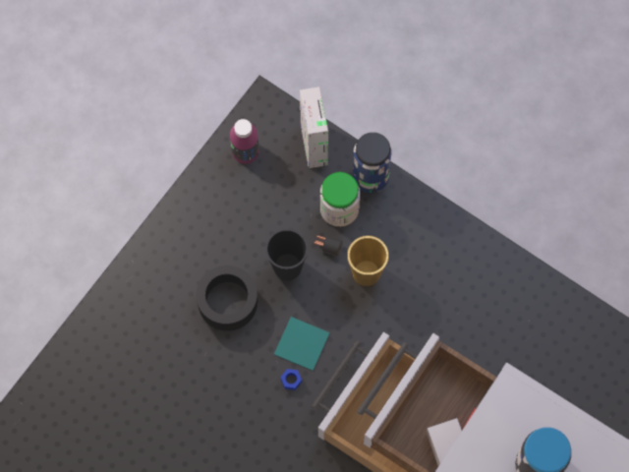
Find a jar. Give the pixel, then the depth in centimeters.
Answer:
(543, 451), 262.6 centimeters

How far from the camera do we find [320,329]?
3.086 meters

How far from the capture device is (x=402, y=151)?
3.968 meters

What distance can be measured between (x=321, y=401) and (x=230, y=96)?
1.204m

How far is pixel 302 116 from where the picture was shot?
123.10 inches

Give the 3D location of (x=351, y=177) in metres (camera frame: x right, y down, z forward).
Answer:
(0.065, -0.104, 3.072)

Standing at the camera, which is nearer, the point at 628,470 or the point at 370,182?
the point at 628,470

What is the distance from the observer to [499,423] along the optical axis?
276.1 cm

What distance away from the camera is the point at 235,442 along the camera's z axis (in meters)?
3.023

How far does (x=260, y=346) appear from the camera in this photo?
121.24 inches

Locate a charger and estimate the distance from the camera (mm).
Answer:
(330,245), 3106 mm

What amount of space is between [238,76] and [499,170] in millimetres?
646

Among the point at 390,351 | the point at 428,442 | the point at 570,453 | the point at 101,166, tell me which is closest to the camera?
the point at 570,453

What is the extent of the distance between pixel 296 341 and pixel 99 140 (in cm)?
109.1

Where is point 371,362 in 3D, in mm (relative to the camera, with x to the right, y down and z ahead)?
(100, 219, 2993)

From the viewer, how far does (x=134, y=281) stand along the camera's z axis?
3120 millimetres

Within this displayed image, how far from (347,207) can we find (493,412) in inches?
19.88

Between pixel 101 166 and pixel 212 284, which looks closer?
pixel 212 284

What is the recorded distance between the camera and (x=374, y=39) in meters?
4.061
